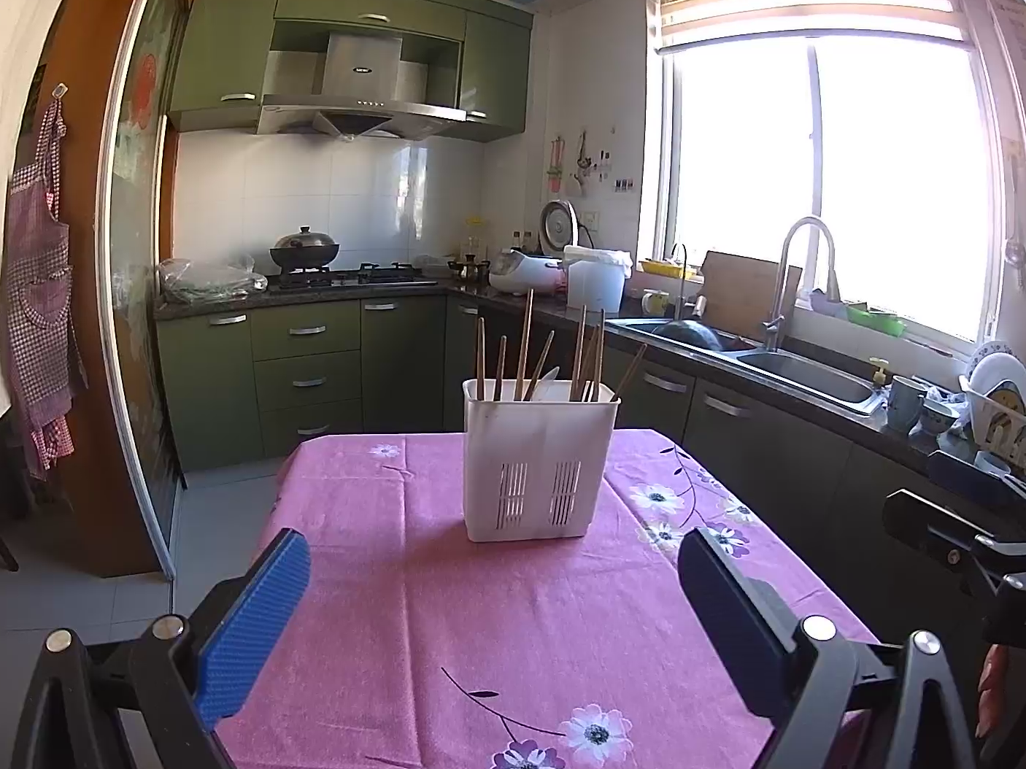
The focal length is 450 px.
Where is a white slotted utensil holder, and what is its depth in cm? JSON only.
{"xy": [538, 465], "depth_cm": 41.9}
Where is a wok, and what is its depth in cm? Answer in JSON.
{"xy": [304, 253], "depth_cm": 171.7}
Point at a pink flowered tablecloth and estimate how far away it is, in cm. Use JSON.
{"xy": [498, 632], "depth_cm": 33.7}
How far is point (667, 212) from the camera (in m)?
1.672
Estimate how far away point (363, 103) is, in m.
1.519
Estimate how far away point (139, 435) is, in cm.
111.4
